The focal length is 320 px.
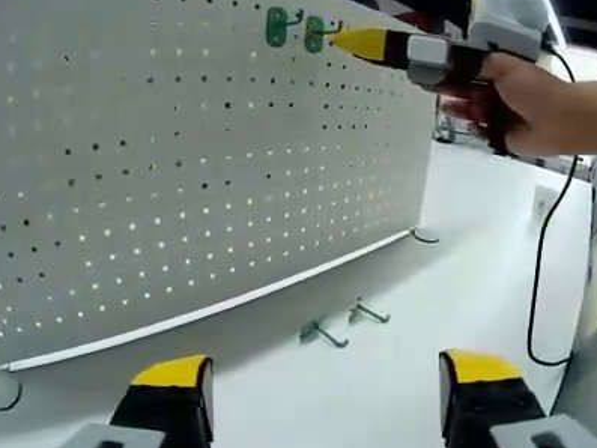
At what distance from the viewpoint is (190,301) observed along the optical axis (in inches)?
13.28

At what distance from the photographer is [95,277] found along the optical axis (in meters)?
0.259

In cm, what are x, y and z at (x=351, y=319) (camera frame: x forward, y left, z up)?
(36.1, -6.1, -11.3)

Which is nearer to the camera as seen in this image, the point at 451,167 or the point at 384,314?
the point at 384,314

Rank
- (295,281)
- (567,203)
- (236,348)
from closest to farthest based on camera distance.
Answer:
(236,348), (295,281), (567,203)

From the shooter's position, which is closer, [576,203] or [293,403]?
[293,403]

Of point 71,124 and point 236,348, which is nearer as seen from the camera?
point 71,124

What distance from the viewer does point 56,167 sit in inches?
8.14

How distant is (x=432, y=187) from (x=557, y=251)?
457 mm

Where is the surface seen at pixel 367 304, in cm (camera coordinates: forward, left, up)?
(38.7, -8.6, -10.2)

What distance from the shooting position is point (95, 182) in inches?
9.23

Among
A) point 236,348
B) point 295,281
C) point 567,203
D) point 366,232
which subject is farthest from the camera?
point 567,203

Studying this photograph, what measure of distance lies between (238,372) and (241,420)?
0.187 ft

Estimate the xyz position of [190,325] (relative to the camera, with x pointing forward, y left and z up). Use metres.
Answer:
(0.338, 0.125, -0.116)

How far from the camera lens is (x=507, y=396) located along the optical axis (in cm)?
6.8

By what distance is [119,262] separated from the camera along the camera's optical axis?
27.1cm

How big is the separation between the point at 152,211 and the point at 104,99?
112mm

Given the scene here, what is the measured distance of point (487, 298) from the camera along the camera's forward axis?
1.269ft

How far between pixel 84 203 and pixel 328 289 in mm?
311

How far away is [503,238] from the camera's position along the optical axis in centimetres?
57.4

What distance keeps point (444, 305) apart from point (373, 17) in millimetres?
400

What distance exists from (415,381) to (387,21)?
0.452 metres

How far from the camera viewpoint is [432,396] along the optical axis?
24.8cm
